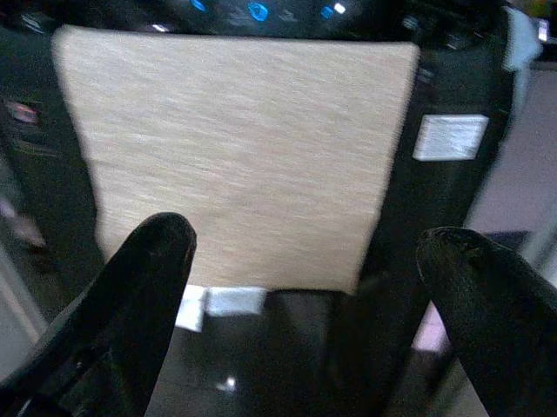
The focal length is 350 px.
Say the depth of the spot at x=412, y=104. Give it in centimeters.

33 centimeters, roughly.

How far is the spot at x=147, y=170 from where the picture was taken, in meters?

It's 0.36 meters away.

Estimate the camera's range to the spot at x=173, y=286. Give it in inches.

It's about 3 inches away.

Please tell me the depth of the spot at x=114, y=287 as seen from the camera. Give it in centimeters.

7 centimeters, roughly.

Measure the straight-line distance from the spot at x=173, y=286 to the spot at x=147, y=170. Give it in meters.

0.31 meters or so.

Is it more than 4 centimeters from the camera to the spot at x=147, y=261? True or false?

True

